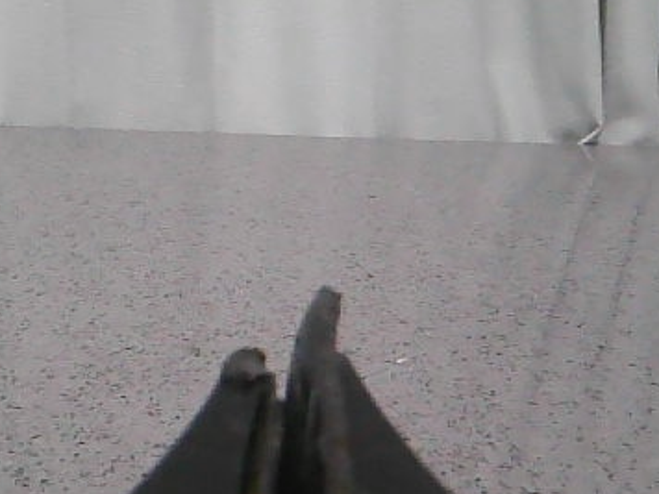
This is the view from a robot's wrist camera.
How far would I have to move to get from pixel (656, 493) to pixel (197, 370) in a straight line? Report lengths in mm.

175

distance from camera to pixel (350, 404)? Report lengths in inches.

4.1

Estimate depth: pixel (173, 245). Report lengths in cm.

51.1

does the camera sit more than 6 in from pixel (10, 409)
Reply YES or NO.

YES.

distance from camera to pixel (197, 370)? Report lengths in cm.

36.9

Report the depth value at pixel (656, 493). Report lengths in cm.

30.7

